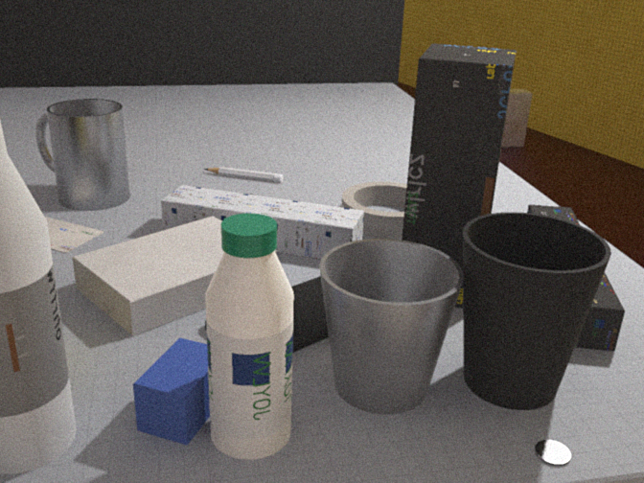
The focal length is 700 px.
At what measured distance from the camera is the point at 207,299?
0.384 metres

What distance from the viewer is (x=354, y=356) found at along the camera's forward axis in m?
0.436

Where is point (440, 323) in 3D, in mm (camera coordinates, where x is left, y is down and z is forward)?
(-72, 50, 426)

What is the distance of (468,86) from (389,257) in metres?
0.138

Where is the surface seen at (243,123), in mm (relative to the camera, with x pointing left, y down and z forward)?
(119, -180, 1063)

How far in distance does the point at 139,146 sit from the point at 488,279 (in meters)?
0.640

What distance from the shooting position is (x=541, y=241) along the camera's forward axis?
48.6cm

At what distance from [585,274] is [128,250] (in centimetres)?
36.2

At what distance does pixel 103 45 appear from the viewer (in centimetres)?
121.6

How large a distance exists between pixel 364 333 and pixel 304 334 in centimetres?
10.9

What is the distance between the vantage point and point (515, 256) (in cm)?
49.4

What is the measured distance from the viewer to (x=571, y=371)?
50.6 centimetres

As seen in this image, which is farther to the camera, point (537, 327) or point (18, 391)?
point (537, 327)

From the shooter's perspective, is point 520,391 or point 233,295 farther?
point 520,391

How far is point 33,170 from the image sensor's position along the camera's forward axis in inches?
33.24

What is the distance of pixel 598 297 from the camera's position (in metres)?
0.531

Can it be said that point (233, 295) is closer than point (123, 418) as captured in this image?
Yes
